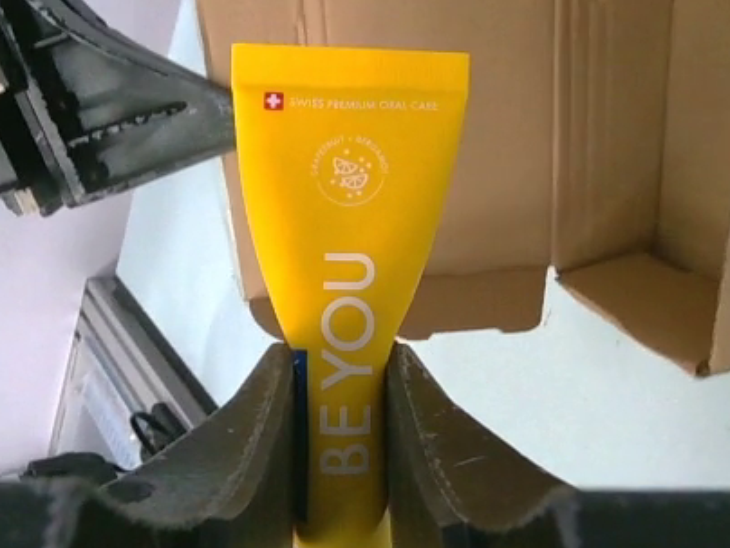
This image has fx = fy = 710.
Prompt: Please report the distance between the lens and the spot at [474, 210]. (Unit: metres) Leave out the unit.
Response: 0.319

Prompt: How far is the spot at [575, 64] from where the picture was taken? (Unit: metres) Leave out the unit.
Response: 0.305

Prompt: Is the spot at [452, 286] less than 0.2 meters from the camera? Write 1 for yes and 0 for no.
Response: 0

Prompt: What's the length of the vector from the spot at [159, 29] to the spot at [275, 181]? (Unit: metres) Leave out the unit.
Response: 0.655

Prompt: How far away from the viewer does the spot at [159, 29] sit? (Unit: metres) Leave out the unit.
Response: 0.710

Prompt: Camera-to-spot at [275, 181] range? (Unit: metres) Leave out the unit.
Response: 0.126

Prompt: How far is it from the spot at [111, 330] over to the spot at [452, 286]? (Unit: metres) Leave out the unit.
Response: 0.554

